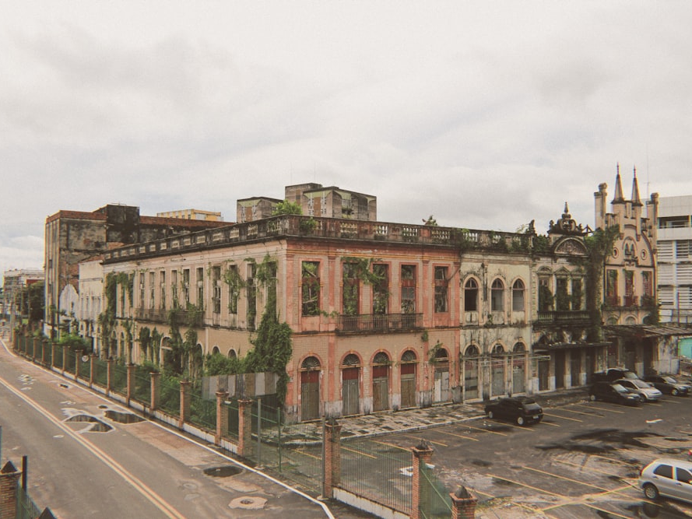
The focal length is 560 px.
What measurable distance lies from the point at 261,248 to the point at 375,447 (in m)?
13.2

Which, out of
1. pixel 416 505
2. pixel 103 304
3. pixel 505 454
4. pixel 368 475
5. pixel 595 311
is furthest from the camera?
pixel 103 304

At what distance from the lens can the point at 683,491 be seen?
18929mm

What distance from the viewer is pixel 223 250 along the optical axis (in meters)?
36.5

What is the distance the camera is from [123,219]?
6897 centimetres

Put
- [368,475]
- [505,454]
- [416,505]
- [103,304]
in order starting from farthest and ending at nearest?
[103,304] → [505,454] → [368,475] → [416,505]

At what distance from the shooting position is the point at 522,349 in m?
40.2

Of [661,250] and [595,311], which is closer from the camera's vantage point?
[595,311]

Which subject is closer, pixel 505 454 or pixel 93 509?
pixel 93 509

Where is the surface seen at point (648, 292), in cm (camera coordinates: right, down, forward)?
(2759, 298, 5078)

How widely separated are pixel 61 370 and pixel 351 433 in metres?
31.9

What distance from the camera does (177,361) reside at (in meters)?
42.0

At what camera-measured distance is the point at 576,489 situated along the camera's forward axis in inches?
808

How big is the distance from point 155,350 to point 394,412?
22.2 metres

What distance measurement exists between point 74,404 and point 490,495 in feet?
88.4

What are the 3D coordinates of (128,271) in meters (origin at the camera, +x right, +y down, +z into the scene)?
(-19.97, 1.15, 51.41)

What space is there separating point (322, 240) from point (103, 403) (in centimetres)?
1802

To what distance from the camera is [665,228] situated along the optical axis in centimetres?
7211

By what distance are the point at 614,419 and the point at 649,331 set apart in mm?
17514

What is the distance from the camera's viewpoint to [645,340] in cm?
5010

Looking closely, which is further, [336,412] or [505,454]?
[336,412]

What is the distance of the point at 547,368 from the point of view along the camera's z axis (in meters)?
41.9

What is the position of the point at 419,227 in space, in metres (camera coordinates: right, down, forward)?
(4.65, -2.02, 35.45)
